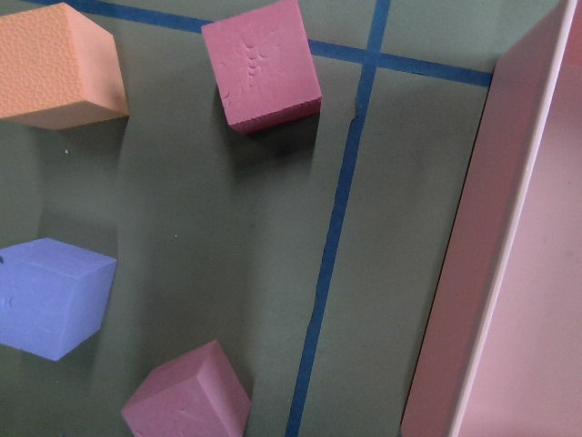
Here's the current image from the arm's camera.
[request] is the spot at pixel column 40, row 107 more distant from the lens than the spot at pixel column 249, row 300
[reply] No
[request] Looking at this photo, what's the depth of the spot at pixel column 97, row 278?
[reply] 304 millimeters
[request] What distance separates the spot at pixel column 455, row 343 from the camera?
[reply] 254 millimeters
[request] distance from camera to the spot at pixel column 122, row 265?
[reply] 330 millimeters
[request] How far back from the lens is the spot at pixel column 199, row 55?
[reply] 310 millimeters
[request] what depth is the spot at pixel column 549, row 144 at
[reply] 302 millimeters
